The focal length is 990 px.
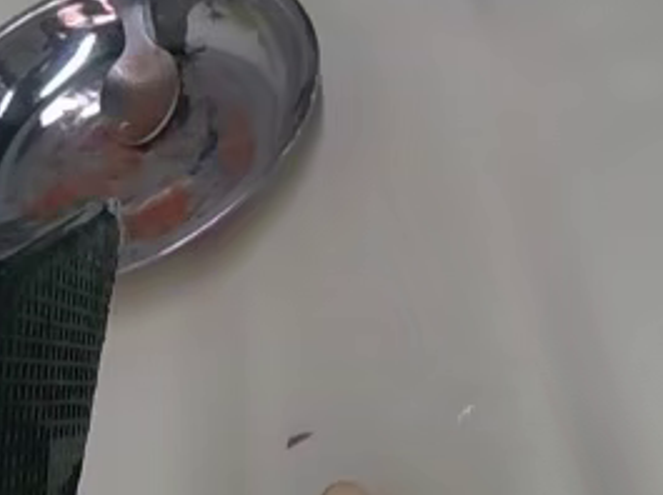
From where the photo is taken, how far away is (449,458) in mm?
235

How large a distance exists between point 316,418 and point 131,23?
161 mm

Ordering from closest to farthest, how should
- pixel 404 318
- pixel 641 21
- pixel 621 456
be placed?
pixel 621 456
pixel 404 318
pixel 641 21

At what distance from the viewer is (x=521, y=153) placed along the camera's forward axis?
0.931 ft

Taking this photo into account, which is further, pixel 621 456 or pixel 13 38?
pixel 13 38

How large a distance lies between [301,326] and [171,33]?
128 mm

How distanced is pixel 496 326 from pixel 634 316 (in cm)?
3.4

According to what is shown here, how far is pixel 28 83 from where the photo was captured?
1.106 feet

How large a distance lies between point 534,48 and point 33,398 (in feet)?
0.836

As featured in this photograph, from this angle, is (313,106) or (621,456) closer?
(621,456)

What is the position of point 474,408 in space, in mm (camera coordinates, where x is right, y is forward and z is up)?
(34, 241, -38)

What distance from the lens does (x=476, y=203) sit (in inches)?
10.88

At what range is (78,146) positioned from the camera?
1.075 ft

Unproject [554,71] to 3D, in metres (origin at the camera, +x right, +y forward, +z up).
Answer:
(0.069, 0.299, 0.054)

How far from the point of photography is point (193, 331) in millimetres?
276

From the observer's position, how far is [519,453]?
0.231 metres

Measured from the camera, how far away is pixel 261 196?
299 mm

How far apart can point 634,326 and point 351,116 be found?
0.113m

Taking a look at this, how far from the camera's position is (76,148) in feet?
1.073

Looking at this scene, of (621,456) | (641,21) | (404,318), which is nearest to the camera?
(621,456)

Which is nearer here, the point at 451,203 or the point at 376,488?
the point at 376,488

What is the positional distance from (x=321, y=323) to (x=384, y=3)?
12.8cm

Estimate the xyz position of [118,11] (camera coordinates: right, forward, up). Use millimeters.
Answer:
(-74, 343, 83)
